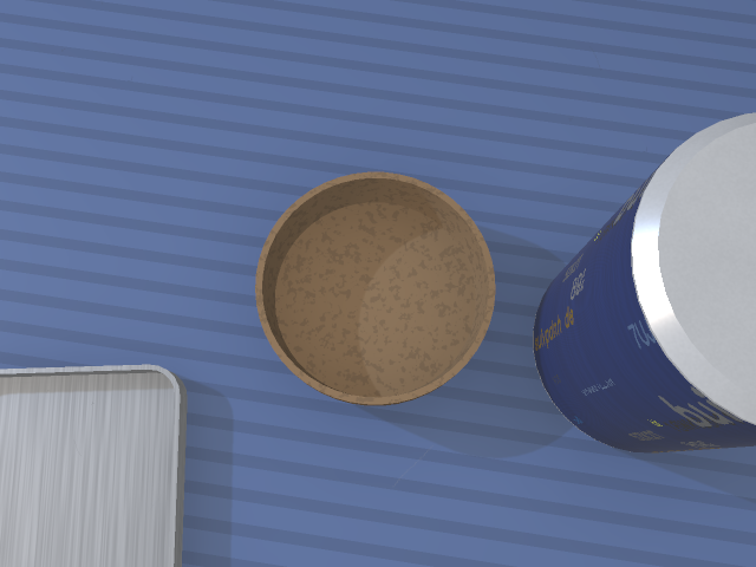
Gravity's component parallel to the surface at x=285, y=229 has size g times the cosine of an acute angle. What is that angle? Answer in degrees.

5

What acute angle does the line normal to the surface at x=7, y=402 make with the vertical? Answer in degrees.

0

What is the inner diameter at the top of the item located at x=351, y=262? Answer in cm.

8

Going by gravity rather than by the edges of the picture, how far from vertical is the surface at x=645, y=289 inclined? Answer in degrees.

45

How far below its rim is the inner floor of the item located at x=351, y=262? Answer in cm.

2

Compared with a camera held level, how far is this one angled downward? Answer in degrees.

75

